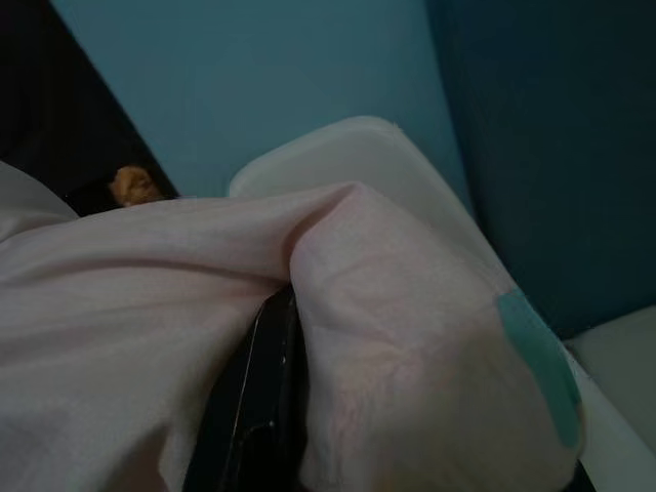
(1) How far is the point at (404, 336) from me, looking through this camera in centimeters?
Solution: About 6.5 cm
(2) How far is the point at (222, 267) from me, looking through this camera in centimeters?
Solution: About 9.9 cm
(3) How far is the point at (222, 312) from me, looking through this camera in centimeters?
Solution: About 9.1 cm
